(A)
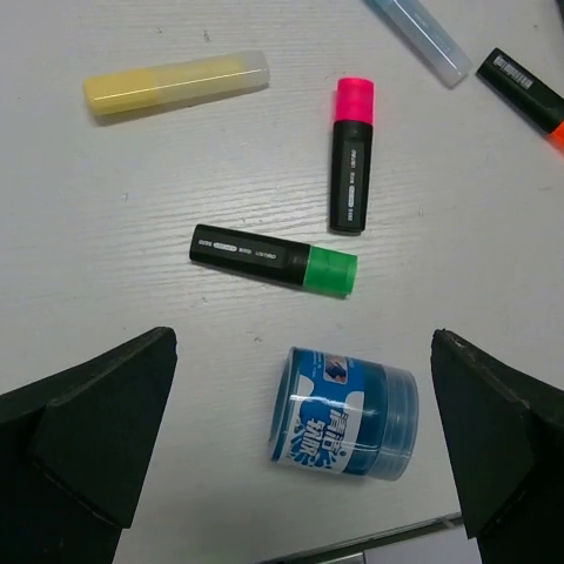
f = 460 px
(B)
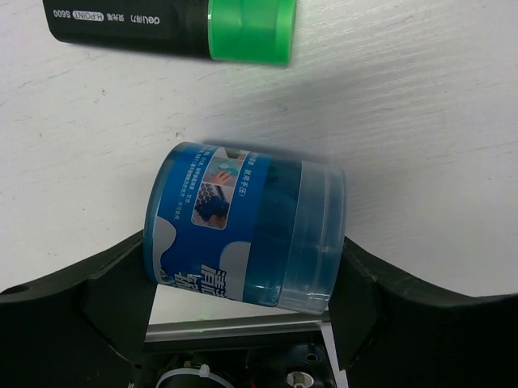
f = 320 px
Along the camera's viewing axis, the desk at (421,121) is 14.1 cm out.
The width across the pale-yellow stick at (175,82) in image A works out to 2.3 cm.
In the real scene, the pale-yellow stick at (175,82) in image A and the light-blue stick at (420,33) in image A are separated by 17.7 cm, point to point.
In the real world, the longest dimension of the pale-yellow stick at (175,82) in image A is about 11.6 cm.
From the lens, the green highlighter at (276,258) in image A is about 28.7 cm away.
